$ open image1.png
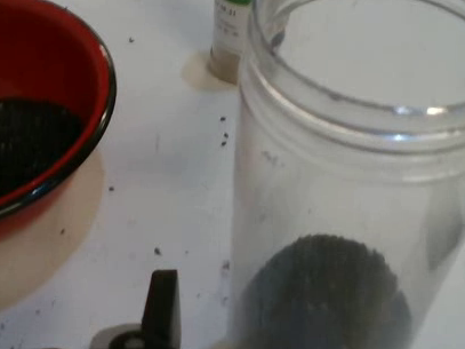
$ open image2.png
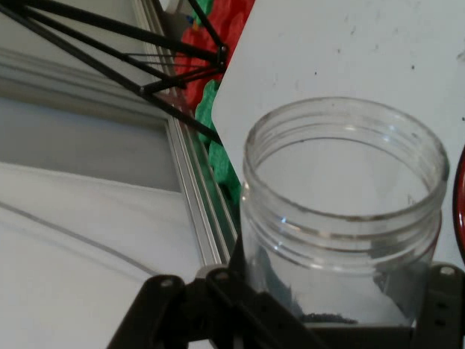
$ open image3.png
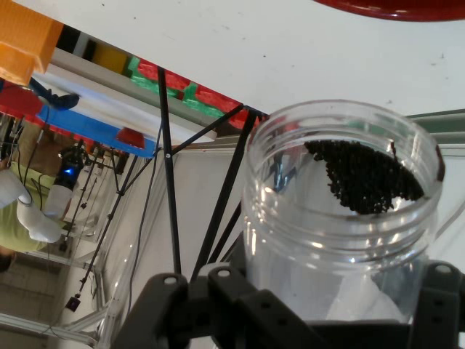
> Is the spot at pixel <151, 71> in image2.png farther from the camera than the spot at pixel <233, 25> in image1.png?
Yes.
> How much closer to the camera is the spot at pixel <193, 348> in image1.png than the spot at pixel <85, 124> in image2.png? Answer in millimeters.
707 millimeters.
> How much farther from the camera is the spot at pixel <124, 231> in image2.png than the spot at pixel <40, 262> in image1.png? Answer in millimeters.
453 millimeters.
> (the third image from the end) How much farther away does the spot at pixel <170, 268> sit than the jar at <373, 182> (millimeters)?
~175 millimeters.
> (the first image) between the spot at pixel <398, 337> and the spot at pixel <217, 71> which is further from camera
The spot at pixel <217, 71>.
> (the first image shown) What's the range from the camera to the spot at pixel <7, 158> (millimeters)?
~303 millimeters.
